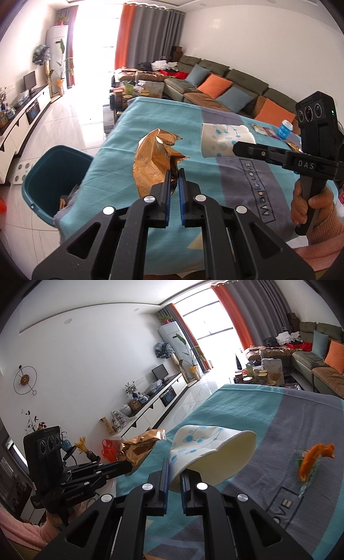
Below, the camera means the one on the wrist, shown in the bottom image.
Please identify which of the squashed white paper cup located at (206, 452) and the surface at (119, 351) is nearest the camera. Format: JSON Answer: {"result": "squashed white paper cup located at (206, 452)"}
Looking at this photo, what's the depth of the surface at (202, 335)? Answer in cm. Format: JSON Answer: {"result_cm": 275.4}
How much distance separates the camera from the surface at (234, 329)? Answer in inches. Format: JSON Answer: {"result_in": 87.9}
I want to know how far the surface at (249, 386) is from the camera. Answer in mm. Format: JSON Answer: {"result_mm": 291}
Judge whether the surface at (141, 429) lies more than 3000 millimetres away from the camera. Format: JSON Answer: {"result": false}
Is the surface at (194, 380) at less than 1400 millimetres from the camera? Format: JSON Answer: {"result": false}
